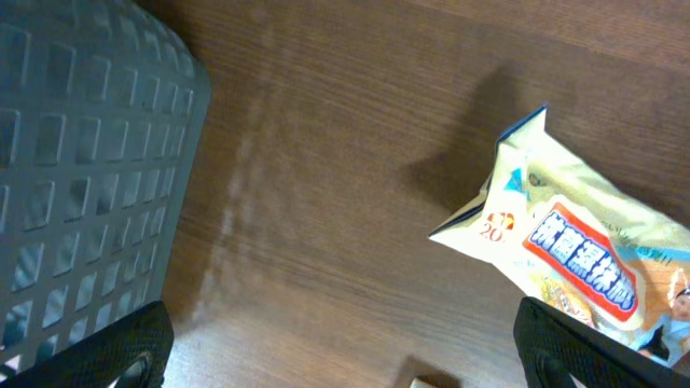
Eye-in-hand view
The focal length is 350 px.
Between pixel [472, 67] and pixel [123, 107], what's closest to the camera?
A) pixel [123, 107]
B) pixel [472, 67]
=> A
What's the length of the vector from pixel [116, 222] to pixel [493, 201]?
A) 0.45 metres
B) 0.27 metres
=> B
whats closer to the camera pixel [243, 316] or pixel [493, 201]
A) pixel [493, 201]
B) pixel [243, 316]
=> A
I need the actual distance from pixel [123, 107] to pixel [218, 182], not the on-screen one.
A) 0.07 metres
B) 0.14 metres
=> B
